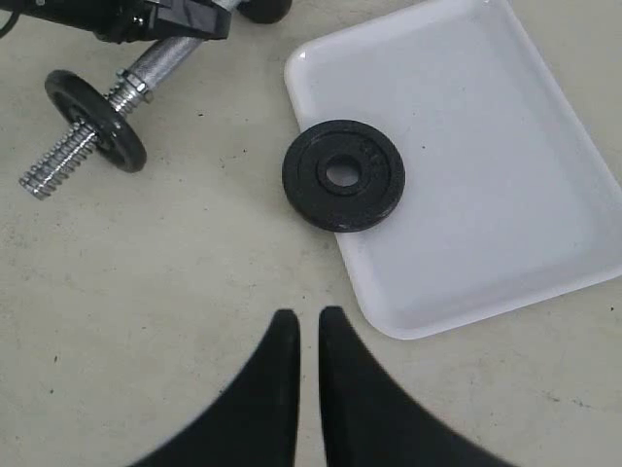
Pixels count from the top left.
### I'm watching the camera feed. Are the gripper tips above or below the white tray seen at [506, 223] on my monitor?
Below.

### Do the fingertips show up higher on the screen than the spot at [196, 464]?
Yes.

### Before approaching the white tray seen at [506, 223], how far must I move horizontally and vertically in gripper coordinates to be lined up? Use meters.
Right by 0.146m, down by 0.057m.

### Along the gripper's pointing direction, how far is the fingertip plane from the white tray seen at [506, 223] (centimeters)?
22.1cm.

